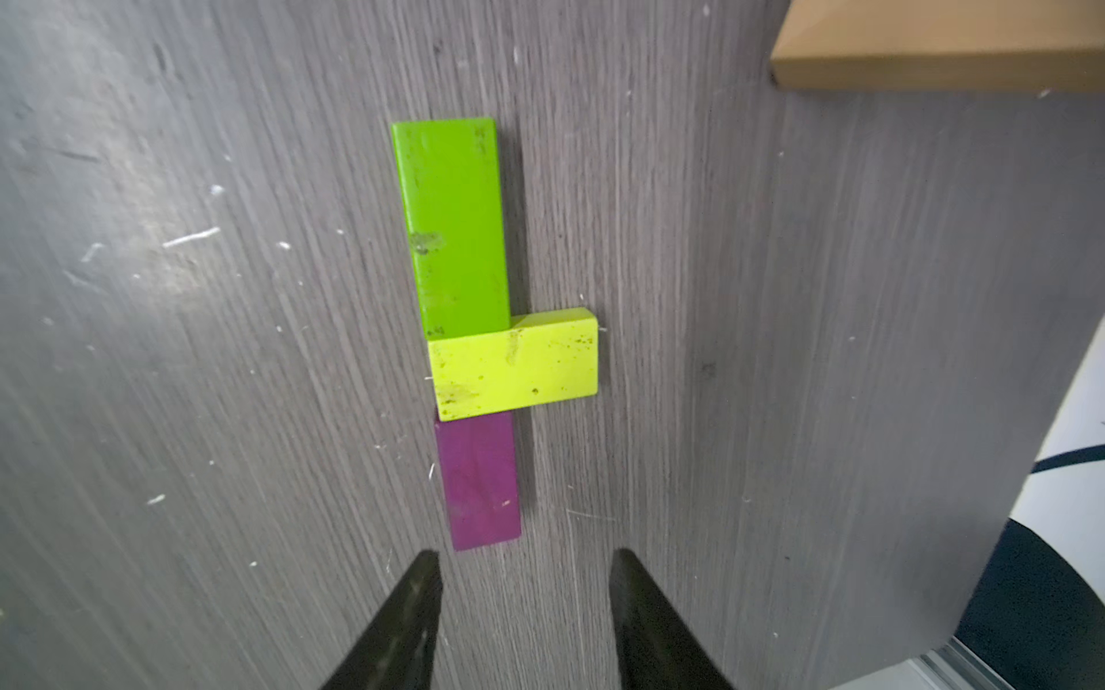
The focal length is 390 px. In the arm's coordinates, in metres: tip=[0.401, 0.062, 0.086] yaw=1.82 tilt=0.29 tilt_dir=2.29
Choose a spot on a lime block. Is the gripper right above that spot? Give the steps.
Lime block: at (514, 364)
Going straight down, the gripper lands at: (499, 439)
Error right in the image ~ 0.005 m
Error up in the image ~ 0.030 m
Image right, in the arm's axes = (cos(yaw), sin(yaw)) = (cos(1.82), sin(1.82)) = (-0.247, 0.969)
Image up, in the arm's axes = (-sin(yaw), cos(yaw)) = (-0.969, -0.247)
Move = error right * image right + error up * image up = 0.005 * (-0.247, 0.969) + 0.030 * (-0.969, -0.247) = (-0.030, -0.003) m
Target = tip + move = (0.401, 0.062) + (-0.030, -0.003) = (0.371, 0.059) m
Distance to move = sqrt((-0.030)**2 + (-0.003)**2) = 0.030 m
Lined up (within 0.02 m)? 0.030 >= 0.02, so no
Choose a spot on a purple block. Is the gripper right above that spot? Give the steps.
Purple block: at (478, 480)
Going straight down, the gripper lands at: (499, 439)
Error right in the image ~ -0.008 m
Error up in the image ~ -0.016 m
Image right, in the arm's axes = (cos(yaw), sin(yaw)) = (cos(1.82), sin(1.82)) = (-0.247, 0.969)
Image up, in the arm's axes = (-sin(yaw), cos(yaw)) = (-0.969, -0.247)
Move = error right * image right + error up * image up = -0.008 * (-0.247, 0.969) + (-0.016) * (-0.969, -0.247) = (0.017, -0.004) m
Target = tip + move = (0.401, 0.062) + (0.017, -0.004) = (0.418, 0.058) m
Distance to move = sqrt(0.017**2 + (-0.004)**2) = 0.017 m
Lined up (within 0.02 m)? 0.017 < 0.02, so yes
